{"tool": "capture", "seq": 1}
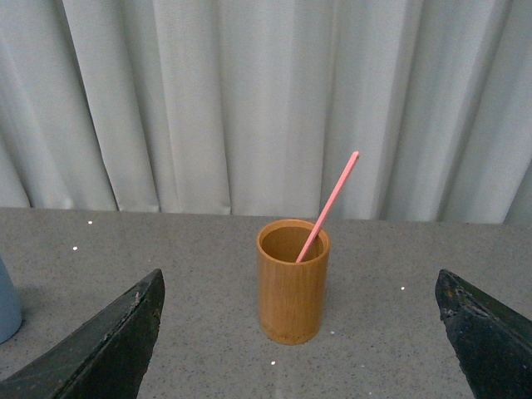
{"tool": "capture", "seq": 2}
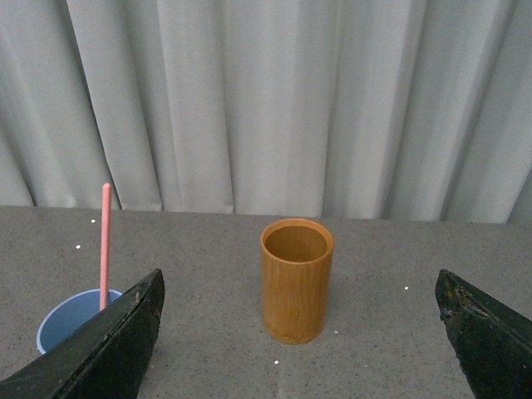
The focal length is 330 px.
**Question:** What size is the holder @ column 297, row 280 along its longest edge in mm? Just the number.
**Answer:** 151

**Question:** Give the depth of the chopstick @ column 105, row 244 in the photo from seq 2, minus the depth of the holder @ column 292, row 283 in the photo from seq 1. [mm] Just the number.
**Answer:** -66

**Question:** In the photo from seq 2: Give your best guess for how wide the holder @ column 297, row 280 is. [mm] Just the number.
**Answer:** 74

